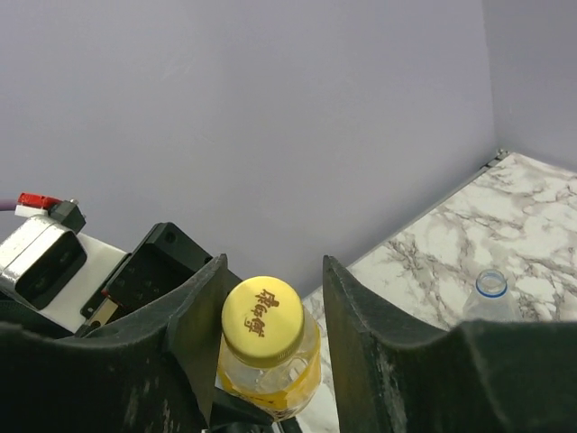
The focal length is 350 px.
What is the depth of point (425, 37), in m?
0.64
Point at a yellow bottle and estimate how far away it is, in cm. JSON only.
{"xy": [269, 363], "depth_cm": 11.7}
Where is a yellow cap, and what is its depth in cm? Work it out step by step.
Pixel: (263, 315)
Edge pixels: (262, 276), (262, 367)
Size in pixels = 367 − 276 = 91 px
Real size ≈ 3.0 cm
Distance from the camera = focal length × real size / size in pixels = 350 × 3.0 / 91 = 11.5 cm
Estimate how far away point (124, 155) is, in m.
0.52
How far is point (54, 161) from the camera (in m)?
0.49
